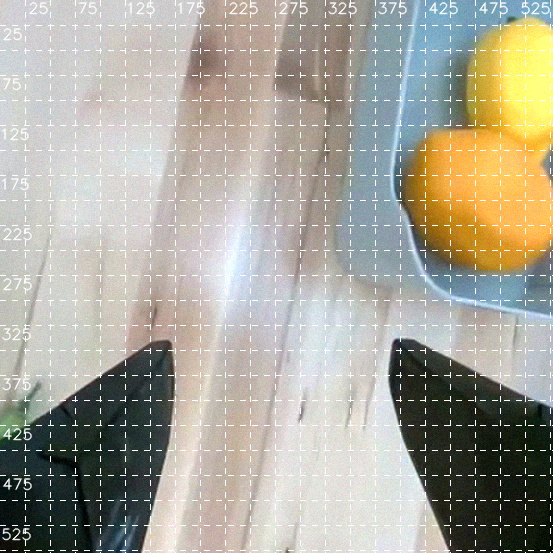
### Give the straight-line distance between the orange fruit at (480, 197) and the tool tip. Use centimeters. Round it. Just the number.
16

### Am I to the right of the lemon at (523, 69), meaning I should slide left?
Nope

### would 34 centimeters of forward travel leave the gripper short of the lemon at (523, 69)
Nope

